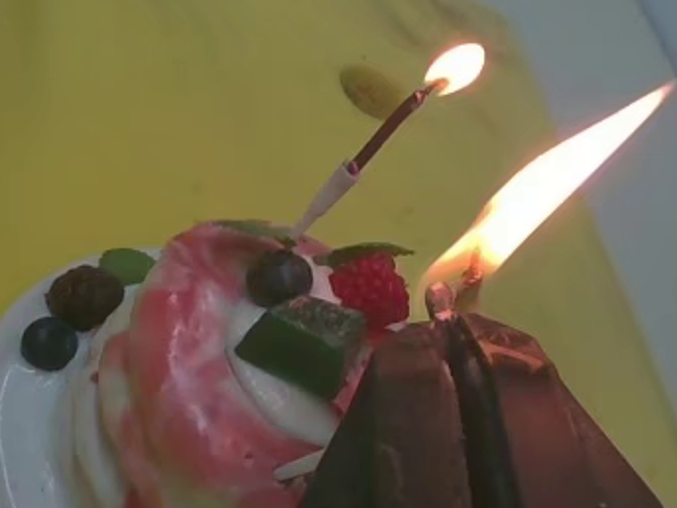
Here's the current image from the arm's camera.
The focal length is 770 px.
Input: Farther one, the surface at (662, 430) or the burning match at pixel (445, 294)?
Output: The surface at (662, 430).
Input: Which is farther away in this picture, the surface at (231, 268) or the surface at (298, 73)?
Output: The surface at (298, 73).
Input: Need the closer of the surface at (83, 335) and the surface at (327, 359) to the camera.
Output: The surface at (327, 359).
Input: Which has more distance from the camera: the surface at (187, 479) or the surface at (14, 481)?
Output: The surface at (14, 481).
